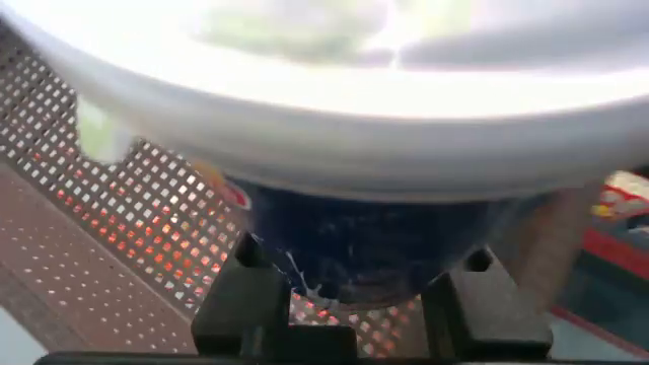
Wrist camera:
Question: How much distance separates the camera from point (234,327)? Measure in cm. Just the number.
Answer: 6.4

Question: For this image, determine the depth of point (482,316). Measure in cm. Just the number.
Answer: 6.5

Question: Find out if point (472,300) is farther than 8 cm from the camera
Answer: no

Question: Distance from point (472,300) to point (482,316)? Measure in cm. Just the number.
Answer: 0.3

